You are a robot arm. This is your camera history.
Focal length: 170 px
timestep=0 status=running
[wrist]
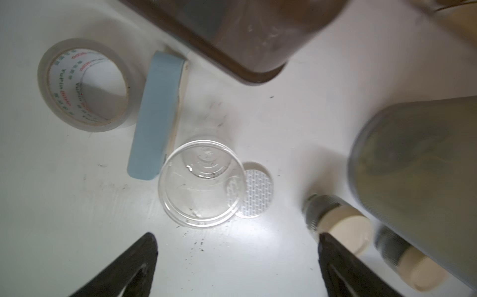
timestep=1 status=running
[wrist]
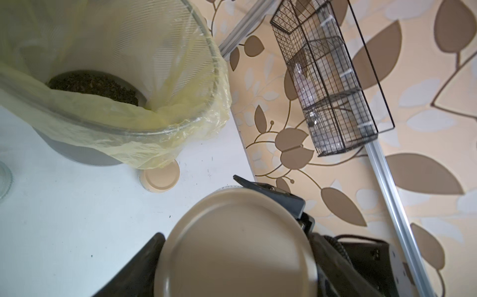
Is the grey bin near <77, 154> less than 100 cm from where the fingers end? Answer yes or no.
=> Yes
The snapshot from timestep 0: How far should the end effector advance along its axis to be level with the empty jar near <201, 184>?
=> Roughly 15.8 cm
